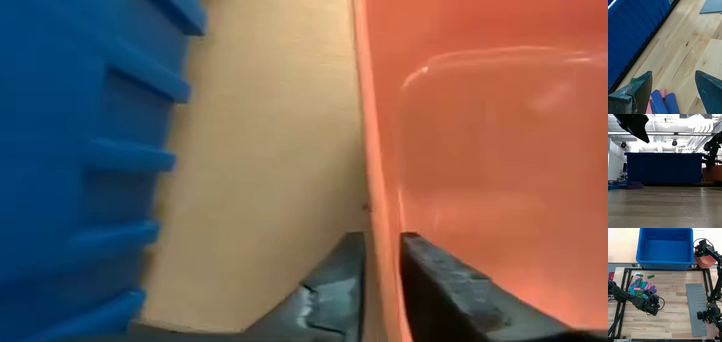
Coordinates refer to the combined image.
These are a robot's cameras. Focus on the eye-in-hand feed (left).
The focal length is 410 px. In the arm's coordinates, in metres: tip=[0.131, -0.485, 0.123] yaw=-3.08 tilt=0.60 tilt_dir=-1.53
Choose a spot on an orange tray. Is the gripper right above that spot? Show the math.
Orange tray: at (539, 177)
Spot straight below the gripper: (363, 261)
Offset right in the picture ≈ 0.087 m
Offset up in the picture ≈ 0.040 m
Picture right, in the arm's axes = (cos(yaw), sin(yaw)) = (cos(-3.08), sin(-3.08)) = (-0.998, -0.062)
Picture up, in the arm's axes = (-sin(yaw), cos(yaw)) = (0.062, -0.998)
Move = offset right * picture right + offset up * picture up = 0.087 * (-0.998, -0.062) + 0.040 * (0.062, -0.998) = (-0.084, -0.045) m
Goal = tip + move = (0.131, -0.485) + (-0.084, -0.045) = (0.047, -0.530) m
Length of the move = sqrt((-0.084)^2 + (-0.045)^2) = 0.095 m
Lined up (within 0.02 m)? 0.095 >= 0.02, so no
